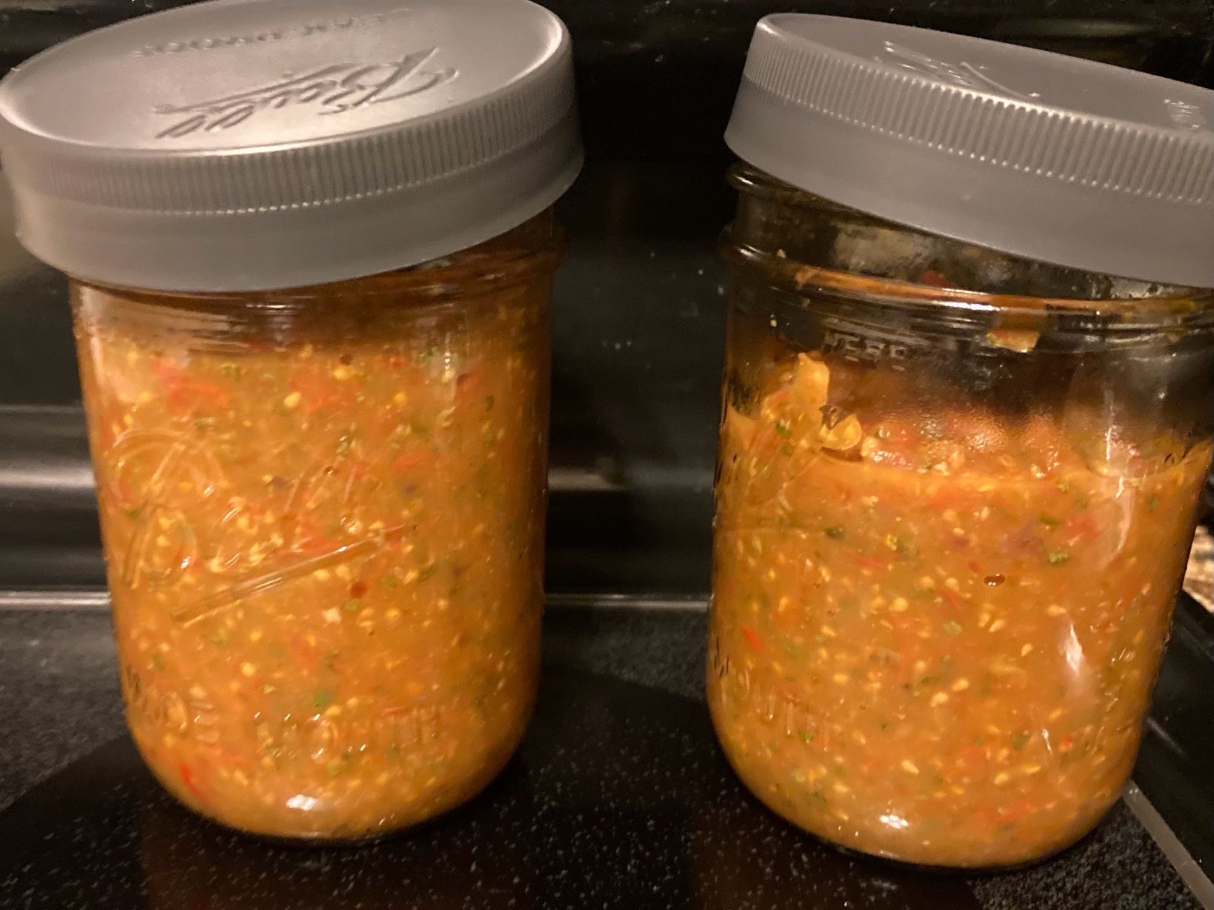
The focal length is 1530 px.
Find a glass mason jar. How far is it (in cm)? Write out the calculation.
Pixel: (324, 533)
Opposite edges: (300, 834), (348, 280)
Size in the image = √((348 - 300)² + (834 - 280)²) = 556 px
Physical size ≈ 10.4 cm
Distance from the camera = focal length × physical size / size in the image = 1530 × 10.4 / 556 = 28.6 cm
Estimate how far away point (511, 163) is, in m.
0.263
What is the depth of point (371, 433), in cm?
27.5
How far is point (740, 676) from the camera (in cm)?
31.8
